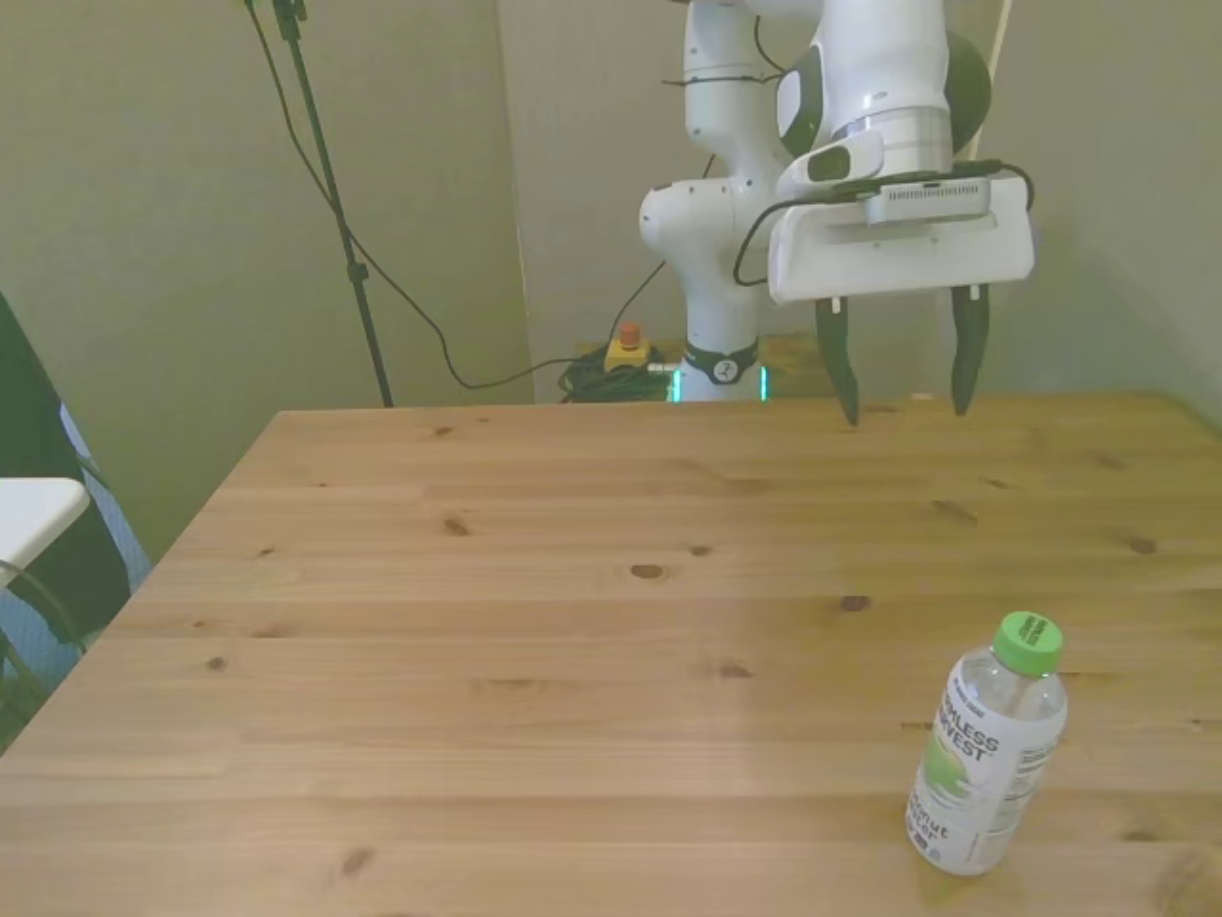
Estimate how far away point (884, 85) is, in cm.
54.0
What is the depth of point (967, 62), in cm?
61.9
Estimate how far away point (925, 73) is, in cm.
53.9
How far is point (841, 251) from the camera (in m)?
0.57
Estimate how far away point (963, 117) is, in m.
0.63
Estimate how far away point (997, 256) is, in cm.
56.8
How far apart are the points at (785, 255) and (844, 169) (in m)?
0.07
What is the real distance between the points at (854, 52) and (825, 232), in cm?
12.7
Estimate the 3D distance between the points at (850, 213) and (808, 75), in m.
0.13
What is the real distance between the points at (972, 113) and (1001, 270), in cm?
15.7
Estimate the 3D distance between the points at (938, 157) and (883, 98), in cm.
5.9
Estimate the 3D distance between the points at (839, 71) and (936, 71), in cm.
6.9
